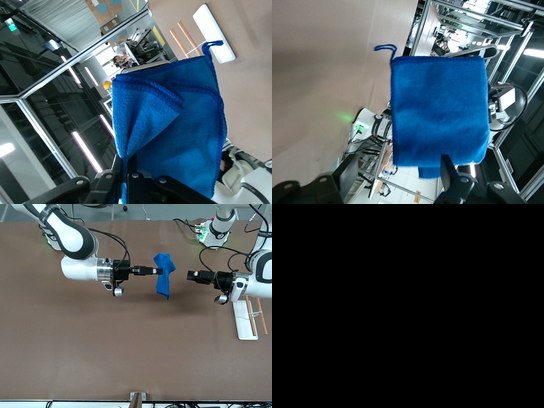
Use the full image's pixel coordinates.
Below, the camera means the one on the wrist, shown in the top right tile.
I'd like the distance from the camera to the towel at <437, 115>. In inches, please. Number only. 6.8
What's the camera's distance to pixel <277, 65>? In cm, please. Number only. 38.5
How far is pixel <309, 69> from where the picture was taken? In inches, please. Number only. 19.1
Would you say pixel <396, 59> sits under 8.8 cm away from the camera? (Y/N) N.
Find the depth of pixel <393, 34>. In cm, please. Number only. 108.6
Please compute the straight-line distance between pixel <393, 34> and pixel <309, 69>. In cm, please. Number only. 72.5
